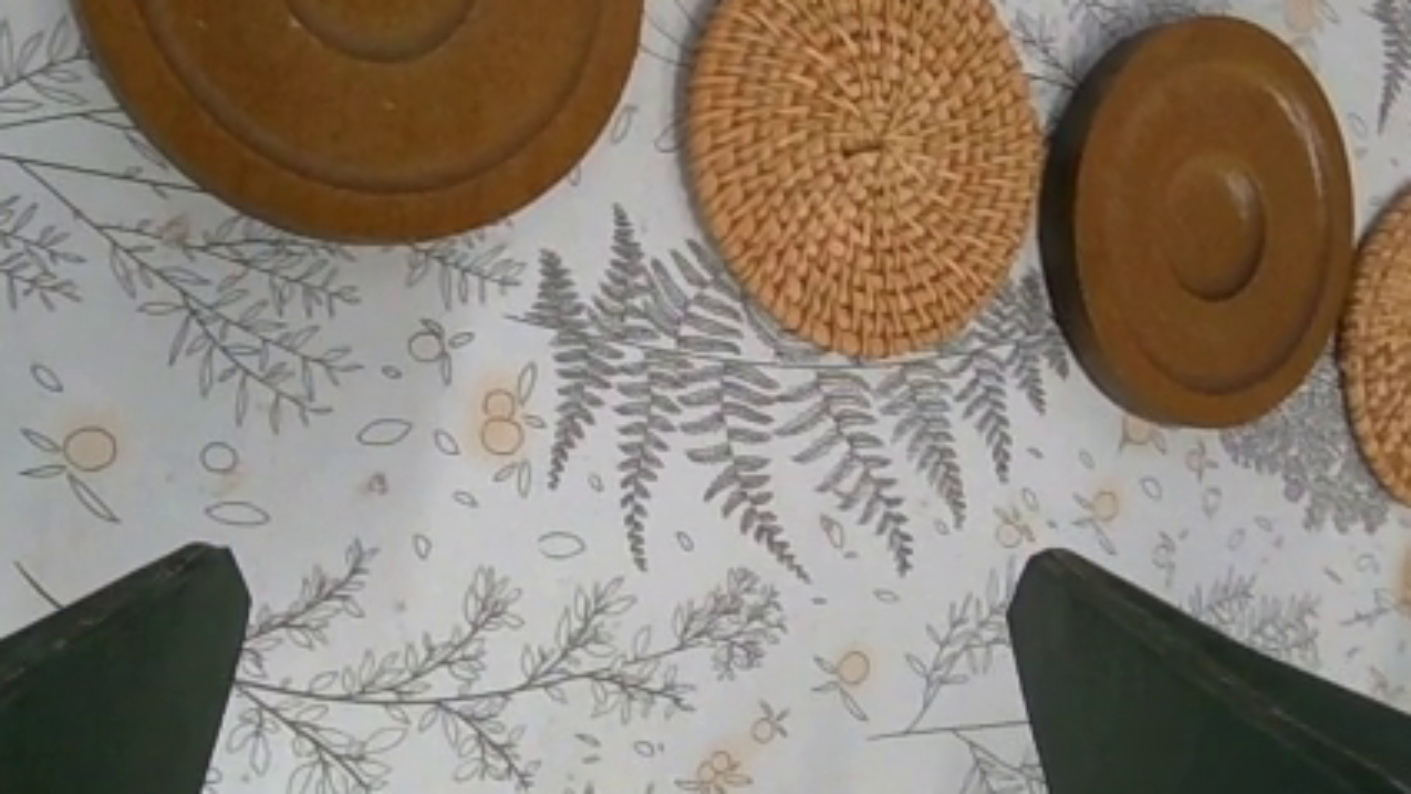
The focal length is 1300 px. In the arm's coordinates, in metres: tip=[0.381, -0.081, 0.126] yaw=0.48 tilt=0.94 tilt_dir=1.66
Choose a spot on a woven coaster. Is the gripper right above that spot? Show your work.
Woven coaster: pixel (864, 147)
Going straight down, the gripper lands at: (356, 491)
Gap right in the image ≈ 0.115 m
Gap up in the image ≈ 0.076 m
Image right, in the arm's axes = (cos(yaw), sin(yaw)) = (cos(0.48), sin(0.48)) = (0.887, 0.462)
Image up, in the arm's axes = (-sin(yaw), cos(yaw)) = (-0.462, 0.887)
Move = gap right × image right + gap up × image up = 0.115 × (0.887, 0.462) + 0.076 × (-0.462, 0.887) = (0.067, 0.121) m
New position = tip + move = (0.381, -0.081) + (0.067, 0.121) = (0.448, 0.040) m
Distance to move = √(0.067² + 0.121²) = 0.138 m
Lined up (within 0.02 m)? 0.138 ≥ 0.02, so no
